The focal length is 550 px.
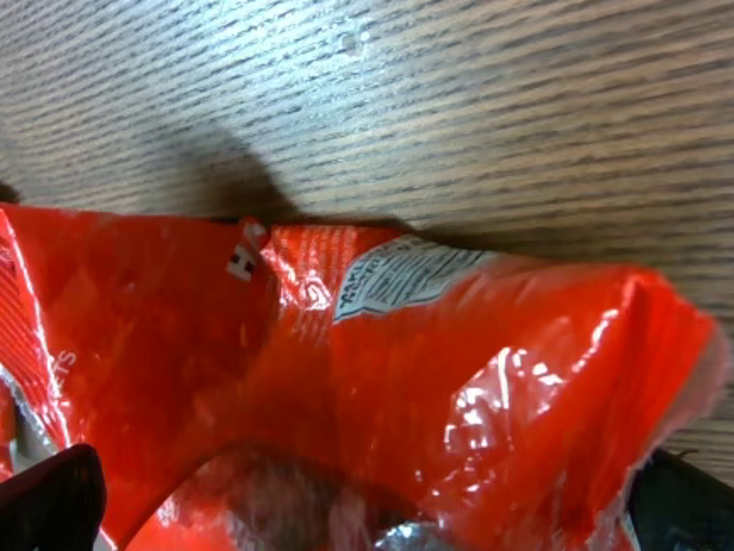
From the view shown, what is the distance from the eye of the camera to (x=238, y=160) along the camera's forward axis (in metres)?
0.118

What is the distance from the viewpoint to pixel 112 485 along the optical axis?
100 mm

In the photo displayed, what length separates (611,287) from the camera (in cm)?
7.3

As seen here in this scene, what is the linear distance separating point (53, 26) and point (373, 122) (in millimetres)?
80

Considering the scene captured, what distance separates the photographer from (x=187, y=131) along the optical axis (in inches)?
4.74

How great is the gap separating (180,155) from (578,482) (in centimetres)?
10.3

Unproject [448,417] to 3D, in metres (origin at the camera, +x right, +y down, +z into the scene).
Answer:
(0.012, 0.021, 0.082)

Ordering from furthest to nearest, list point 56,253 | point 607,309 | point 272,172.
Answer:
point 272,172
point 56,253
point 607,309

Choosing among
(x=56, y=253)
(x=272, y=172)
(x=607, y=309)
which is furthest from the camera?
(x=272, y=172)

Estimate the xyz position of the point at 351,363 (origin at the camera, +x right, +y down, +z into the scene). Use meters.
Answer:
(-0.003, 0.016, 0.098)

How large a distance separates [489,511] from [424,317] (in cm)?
3.0

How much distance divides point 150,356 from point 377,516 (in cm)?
5.2

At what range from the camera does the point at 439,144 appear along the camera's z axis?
0.098 metres

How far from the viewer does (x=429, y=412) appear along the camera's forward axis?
3.33 inches

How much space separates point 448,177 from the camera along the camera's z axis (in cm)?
10.0

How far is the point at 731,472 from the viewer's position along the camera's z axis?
104 millimetres

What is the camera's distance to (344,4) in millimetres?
94

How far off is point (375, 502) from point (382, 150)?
62mm

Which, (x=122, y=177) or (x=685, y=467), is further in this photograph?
(x=122, y=177)

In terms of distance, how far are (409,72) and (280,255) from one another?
47 mm

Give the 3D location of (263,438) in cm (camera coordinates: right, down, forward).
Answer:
(-2.0, 3.2, 10.7)

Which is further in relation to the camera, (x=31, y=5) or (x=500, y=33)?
(x=31, y=5)

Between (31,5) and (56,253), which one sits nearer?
(56,253)
